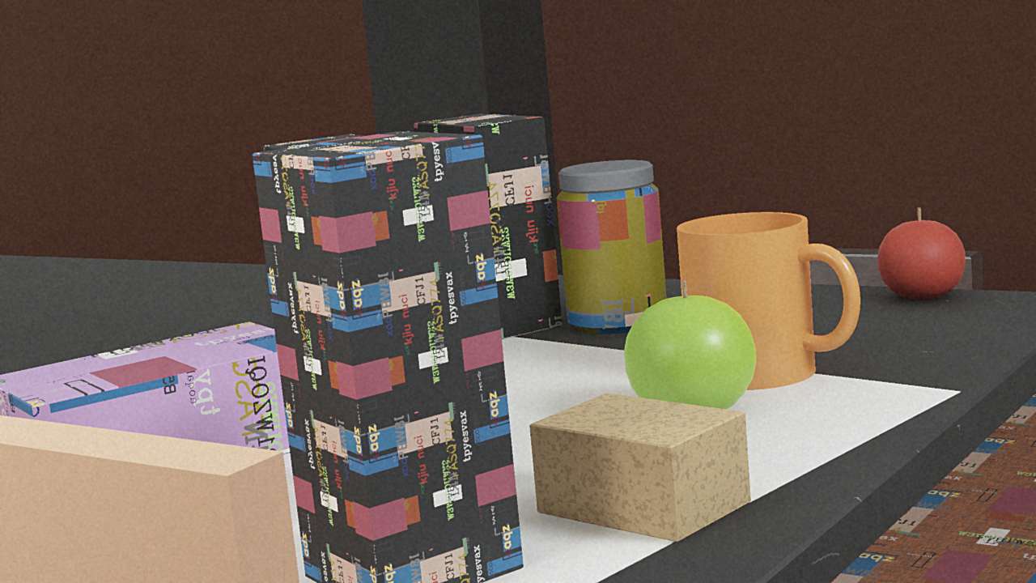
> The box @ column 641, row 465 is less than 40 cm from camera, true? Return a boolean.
False
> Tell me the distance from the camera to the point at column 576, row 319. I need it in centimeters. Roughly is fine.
About 113 cm
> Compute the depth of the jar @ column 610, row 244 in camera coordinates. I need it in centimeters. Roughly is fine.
About 111 cm
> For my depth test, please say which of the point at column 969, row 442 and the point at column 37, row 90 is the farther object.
The point at column 37, row 90
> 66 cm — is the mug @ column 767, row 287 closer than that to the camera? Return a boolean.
False
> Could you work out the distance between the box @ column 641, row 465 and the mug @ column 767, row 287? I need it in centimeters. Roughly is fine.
About 26 cm
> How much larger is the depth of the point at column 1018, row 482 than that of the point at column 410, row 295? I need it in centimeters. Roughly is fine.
About 200 cm
